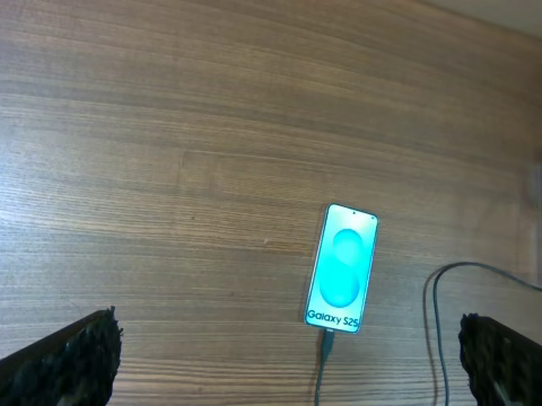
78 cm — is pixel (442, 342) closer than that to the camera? yes
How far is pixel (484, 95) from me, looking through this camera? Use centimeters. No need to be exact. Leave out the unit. 53
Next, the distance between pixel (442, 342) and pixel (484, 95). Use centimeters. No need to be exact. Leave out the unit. 37
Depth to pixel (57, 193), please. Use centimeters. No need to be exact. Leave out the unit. 39
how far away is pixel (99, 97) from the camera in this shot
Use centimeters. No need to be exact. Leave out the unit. 41
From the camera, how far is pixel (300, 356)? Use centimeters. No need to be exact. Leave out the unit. 42
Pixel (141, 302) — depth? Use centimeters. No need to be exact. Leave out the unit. 39
